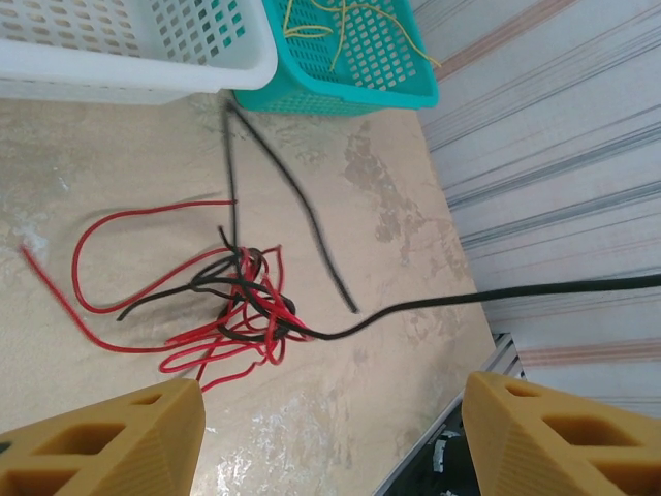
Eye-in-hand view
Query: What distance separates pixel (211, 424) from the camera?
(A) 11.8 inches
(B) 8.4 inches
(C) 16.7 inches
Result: A
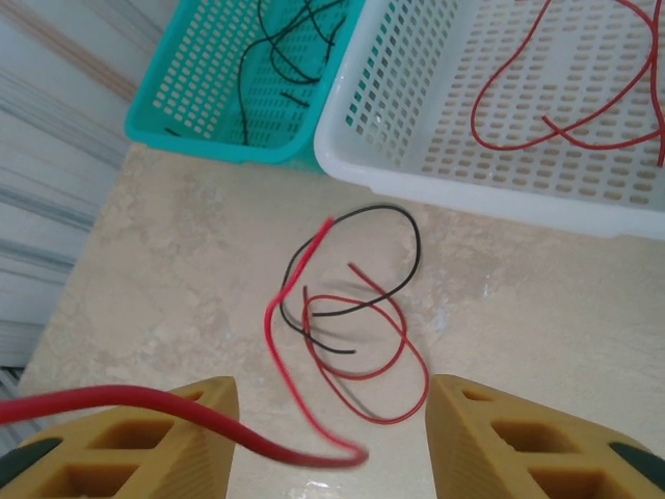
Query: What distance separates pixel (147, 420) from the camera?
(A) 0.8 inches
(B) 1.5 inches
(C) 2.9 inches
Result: C
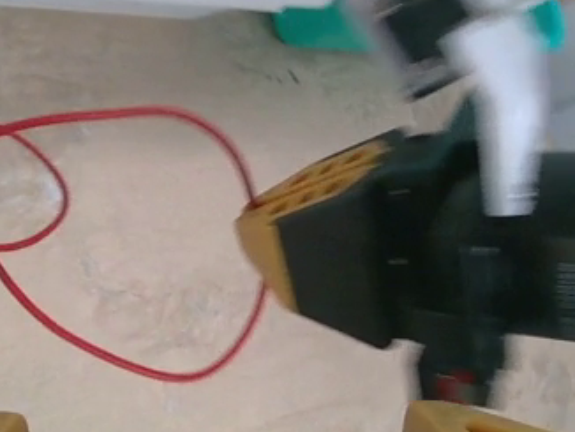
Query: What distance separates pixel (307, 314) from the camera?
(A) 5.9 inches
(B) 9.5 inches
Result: B
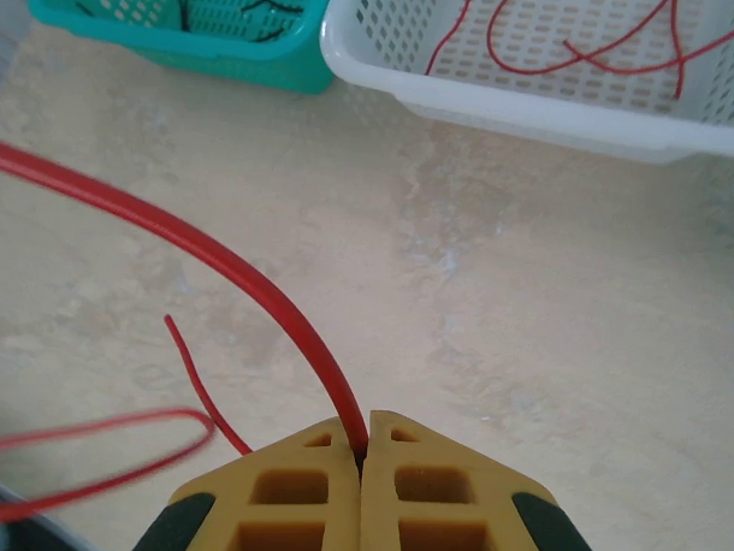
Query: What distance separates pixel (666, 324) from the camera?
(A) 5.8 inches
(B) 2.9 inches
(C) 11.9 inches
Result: C
